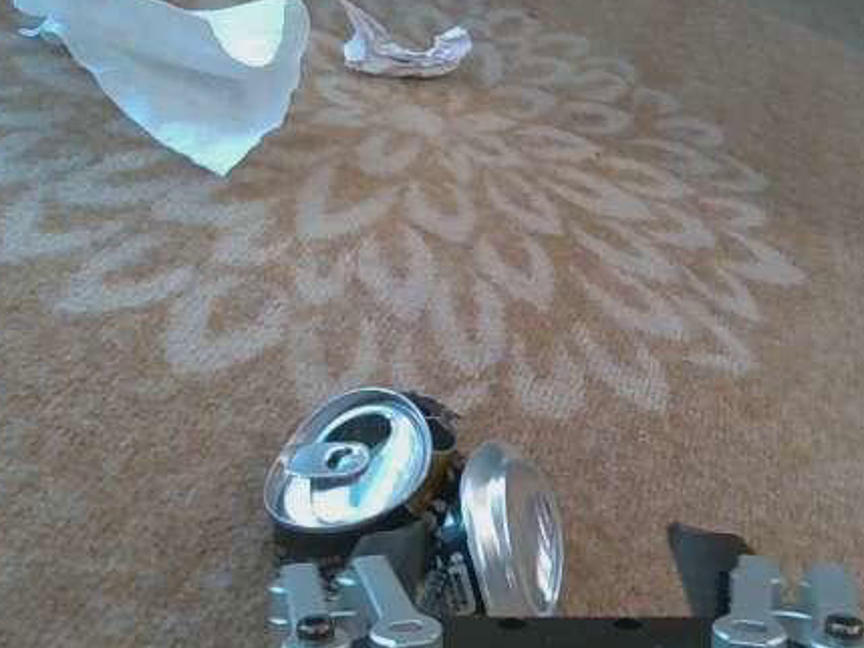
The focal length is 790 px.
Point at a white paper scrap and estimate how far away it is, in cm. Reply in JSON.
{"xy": [206, 79], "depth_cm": 37.6}
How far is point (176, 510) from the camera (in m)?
0.25
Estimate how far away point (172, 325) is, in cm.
29.8
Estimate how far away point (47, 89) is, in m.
0.38
